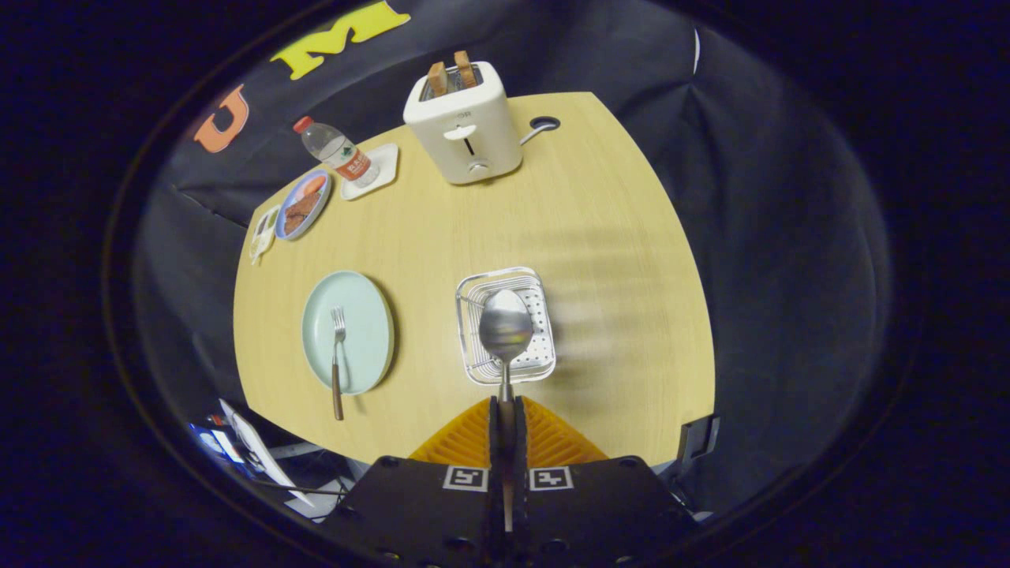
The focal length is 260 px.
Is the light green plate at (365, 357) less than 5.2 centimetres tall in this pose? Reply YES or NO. YES
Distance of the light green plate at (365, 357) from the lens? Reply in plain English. 32 centimetres or so.
